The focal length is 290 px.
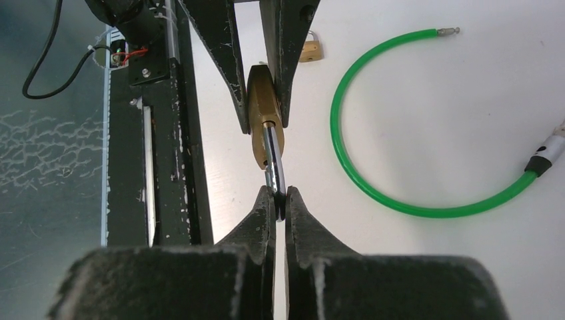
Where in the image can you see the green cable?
(414, 212)

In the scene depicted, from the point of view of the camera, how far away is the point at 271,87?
15.5 centimetres

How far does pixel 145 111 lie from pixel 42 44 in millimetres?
291

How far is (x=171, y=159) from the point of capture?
1.403ft

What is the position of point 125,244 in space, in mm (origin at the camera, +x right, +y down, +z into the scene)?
(-217, 115, 389)

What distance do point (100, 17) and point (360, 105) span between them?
1.339 ft

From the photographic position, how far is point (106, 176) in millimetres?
429

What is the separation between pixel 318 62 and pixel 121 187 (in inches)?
13.93

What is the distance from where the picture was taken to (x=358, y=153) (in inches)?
15.61

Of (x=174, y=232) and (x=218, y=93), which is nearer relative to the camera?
(x=174, y=232)

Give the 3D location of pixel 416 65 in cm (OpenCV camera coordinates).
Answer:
(20.0, -14.4, 43.3)

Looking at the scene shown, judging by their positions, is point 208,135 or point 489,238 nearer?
point 489,238

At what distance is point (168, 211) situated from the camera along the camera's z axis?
40.0cm

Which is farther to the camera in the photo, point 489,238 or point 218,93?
point 218,93

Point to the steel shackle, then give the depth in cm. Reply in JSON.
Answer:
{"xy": [273, 167], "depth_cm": 13.6}

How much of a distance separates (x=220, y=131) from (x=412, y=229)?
0.977 feet

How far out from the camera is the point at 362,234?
35.9 cm

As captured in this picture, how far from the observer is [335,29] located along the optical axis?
47.4cm

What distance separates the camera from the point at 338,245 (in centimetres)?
7.8
